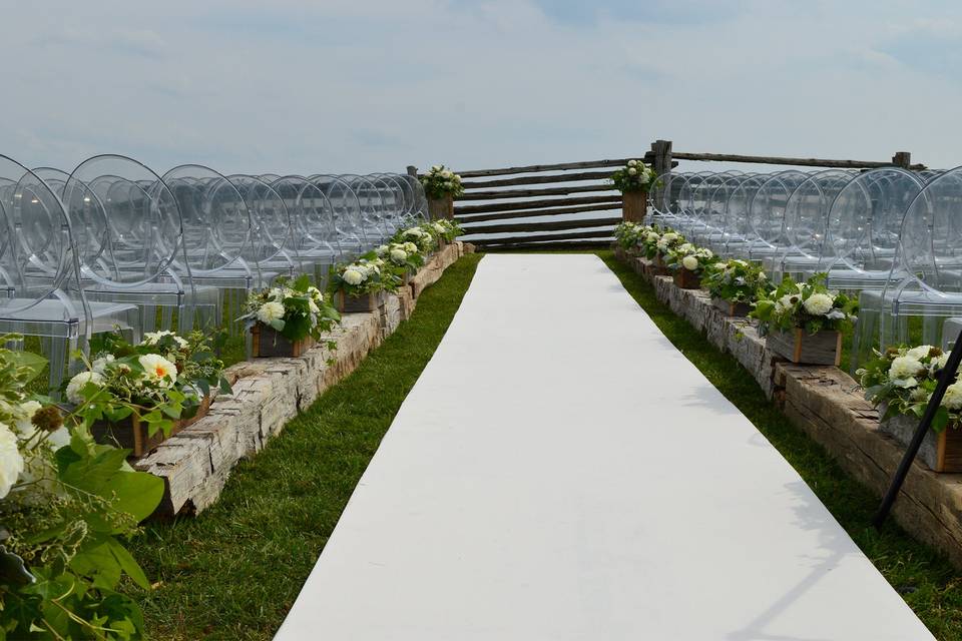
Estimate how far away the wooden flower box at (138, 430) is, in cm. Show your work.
Edges: (90, 429), (212, 402)
Actual size ≈ 38.3 cm
Size in pixels = √((212 - 90)² + (429 - 402)²) = 125 px
Focal length ≈ 920 px
Distance = focal length × actual size / size in pixels = 920 × 38.3 / 125 = 281.9 cm
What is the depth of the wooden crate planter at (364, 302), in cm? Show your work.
Edges: (335, 301), (384, 301)
Actual size ≈ 31.2 cm
Size in pixels = 384 - 335 = 49 px
Distance = focal length × actual size / size in pixels = 920 × 31.2 / 49 = 585.8 cm
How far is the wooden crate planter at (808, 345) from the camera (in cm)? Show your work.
Edges: (765, 345), (841, 348)
Actual size ≈ 35.0 cm
Size in pixels = √((841 - 765)² + (348 - 345)²) = 76 px
Distance = focal length × actual size / size in pixels = 920 × 35.0 / 76 = 423.7 cm
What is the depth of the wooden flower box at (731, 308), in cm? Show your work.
Edges: (711, 302), (750, 309)
Actual size ≈ 25.2 cm
Size in pixels = √((750 - 711)² + (309 - 302)²) = 40 px
Distance = focal length × actual size / size in pixels = 920 × 25.2 / 40 = 579.6 cm
